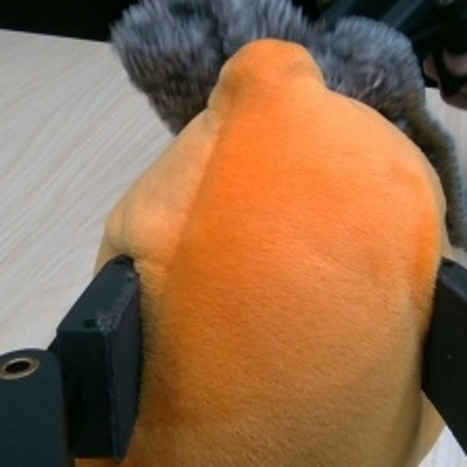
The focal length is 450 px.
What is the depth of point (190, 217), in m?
0.085
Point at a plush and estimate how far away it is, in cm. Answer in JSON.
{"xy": [282, 230], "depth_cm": 8.1}
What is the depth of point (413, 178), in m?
0.088
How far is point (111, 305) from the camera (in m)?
0.073
